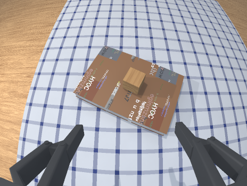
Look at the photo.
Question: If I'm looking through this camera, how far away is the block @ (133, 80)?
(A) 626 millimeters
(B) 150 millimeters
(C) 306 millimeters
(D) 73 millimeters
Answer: (C) 306 millimeters

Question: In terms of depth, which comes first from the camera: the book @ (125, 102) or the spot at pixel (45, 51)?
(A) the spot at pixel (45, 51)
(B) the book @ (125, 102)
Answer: (B) the book @ (125, 102)

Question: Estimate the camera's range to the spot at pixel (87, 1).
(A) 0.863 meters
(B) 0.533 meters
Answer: (B) 0.533 meters

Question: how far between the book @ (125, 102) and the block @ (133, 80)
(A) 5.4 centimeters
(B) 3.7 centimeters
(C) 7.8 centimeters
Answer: (A) 5.4 centimeters

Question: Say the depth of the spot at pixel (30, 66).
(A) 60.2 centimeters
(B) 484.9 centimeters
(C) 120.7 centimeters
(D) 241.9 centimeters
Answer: (C) 120.7 centimeters

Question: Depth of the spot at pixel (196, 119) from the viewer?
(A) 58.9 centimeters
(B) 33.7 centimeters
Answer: (B) 33.7 centimeters

